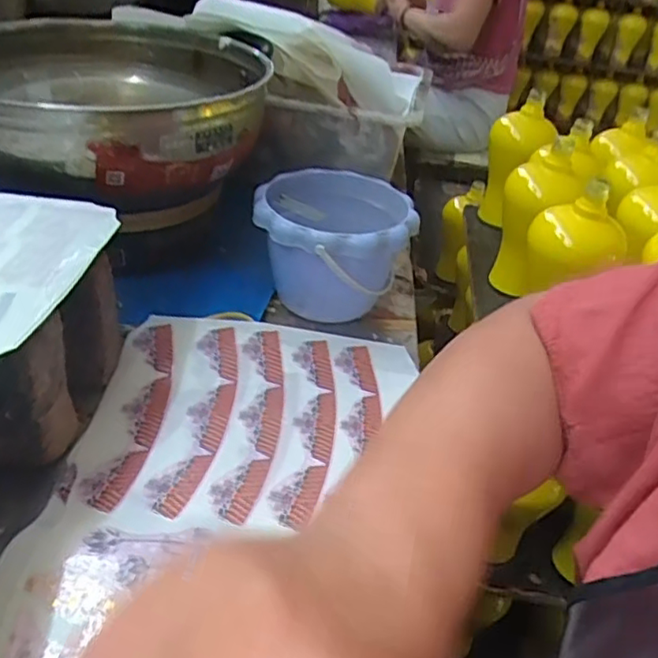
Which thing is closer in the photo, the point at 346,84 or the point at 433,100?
the point at 346,84

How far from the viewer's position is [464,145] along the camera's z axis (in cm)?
233.5

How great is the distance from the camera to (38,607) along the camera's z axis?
354mm

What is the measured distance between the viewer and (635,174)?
36.12 inches

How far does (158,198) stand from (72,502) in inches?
10.81

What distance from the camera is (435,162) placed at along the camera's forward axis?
258.7 centimetres

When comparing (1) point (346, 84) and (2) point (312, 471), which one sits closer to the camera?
(2) point (312, 471)

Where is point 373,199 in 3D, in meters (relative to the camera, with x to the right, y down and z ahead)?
(0.047, -0.137, 0.656)

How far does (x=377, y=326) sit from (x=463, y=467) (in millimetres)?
401

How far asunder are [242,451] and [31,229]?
227 mm

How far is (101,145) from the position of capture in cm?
50.1

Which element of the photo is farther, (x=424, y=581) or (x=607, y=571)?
(x=607, y=571)

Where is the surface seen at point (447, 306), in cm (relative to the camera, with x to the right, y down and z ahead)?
(24.2, -4.6, 127.1)

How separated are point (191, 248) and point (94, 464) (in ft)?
0.962

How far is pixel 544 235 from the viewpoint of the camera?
68.3cm

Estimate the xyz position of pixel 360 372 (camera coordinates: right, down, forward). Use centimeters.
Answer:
(3.0, 4.1, 57.8)

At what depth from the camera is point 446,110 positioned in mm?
2127

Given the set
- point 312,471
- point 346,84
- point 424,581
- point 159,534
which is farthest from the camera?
point 346,84

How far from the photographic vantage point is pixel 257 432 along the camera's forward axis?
0.501 meters

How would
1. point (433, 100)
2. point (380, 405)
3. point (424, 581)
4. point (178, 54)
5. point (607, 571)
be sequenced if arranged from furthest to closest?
1. point (433, 100)
2. point (178, 54)
3. point (380, 405)
4. point (607, 571)
5. point (424, 581)

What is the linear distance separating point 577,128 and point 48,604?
821 millimetres

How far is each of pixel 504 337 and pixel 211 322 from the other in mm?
329

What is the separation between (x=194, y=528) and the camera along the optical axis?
16.37 inches
